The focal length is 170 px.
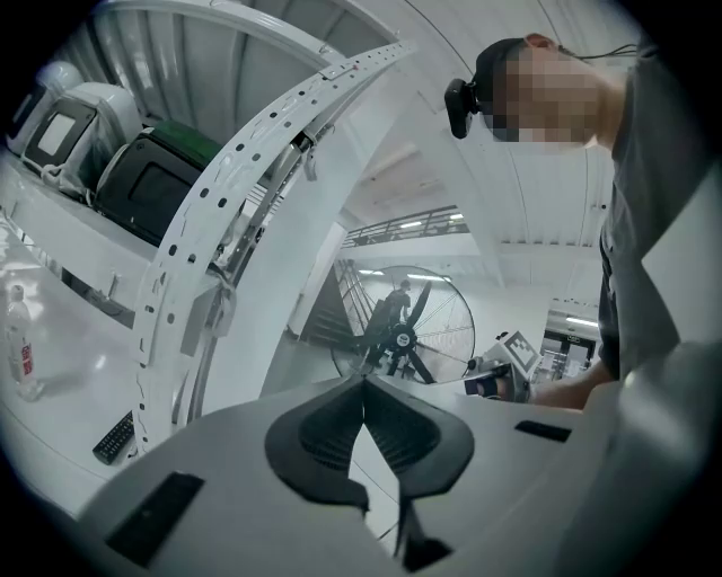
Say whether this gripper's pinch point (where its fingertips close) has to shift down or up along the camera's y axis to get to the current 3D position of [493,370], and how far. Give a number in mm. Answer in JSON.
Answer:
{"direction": "down", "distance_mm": 50}

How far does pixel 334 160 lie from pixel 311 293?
236.0 centimetres

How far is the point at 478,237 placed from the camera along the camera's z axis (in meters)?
2.014

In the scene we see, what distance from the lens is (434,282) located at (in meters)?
0.908

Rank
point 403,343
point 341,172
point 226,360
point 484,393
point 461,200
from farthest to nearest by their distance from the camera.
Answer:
point 461,200 → point 403,343 → point 341,172 → point 226,360 → point 484,393

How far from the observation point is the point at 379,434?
85 millimetres

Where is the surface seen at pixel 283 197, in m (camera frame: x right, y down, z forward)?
(-0.283, -0.347, 0.563)

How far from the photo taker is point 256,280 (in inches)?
21.25

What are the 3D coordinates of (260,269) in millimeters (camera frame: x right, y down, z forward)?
(-344, -71, 541)

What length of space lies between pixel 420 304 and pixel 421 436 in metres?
0.872

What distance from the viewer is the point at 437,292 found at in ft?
2.902

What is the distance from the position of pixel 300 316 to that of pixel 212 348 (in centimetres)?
232.2

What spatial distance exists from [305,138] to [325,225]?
0.351 m

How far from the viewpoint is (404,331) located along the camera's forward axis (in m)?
0.830

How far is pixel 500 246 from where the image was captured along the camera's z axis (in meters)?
2.178

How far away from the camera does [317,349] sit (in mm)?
2841

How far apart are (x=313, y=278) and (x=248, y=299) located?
2.469 m

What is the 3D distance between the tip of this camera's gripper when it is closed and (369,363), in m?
0.844

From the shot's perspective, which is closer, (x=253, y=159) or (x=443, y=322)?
(x=253, y=159)

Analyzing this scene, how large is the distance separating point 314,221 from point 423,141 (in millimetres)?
1392

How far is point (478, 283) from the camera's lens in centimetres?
321.7

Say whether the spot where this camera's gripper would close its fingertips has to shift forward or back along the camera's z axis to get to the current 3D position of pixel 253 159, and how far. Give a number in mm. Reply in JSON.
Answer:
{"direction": "forward", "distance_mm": 26}

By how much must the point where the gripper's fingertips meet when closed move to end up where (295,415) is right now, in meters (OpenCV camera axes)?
(-0.034, -0.002, -0.052)

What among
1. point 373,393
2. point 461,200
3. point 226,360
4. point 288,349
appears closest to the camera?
point 373,393

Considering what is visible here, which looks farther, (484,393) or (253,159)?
(484,393)

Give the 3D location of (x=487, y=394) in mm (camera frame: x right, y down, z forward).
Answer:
(160, 131, 163)

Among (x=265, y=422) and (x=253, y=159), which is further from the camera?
(x=253, y=159)
